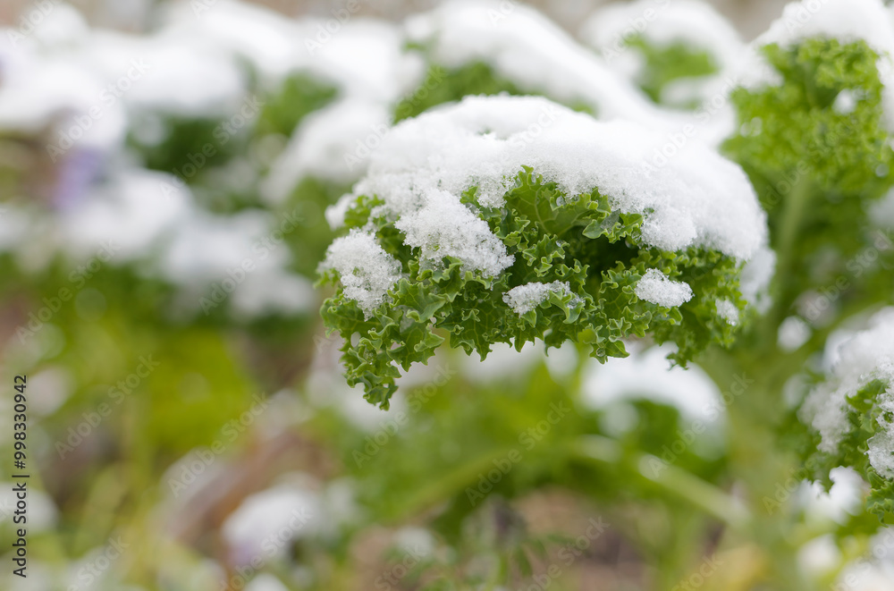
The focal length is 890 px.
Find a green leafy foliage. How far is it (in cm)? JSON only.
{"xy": [543, 260], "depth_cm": 27.8}
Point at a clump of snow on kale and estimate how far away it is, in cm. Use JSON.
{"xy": [560, 157], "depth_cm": 28.4}
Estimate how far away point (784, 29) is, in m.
0.347
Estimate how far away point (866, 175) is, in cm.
34.7
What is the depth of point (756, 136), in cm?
36.1
